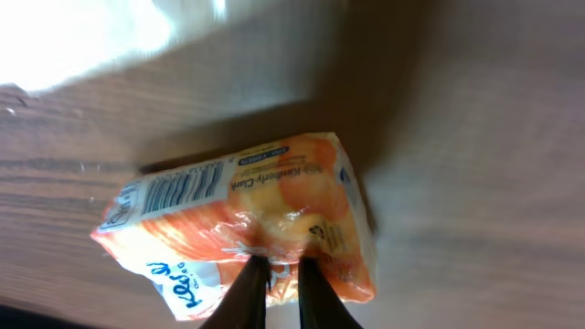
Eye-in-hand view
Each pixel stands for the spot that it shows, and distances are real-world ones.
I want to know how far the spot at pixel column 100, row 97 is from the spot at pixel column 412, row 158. approx. 9.1 cm
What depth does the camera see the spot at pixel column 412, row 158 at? approx. 8.1 cm
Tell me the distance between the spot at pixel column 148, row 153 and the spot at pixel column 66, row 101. approx. 2.8 cm
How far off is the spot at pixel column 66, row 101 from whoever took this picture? approx. 9.0 cm
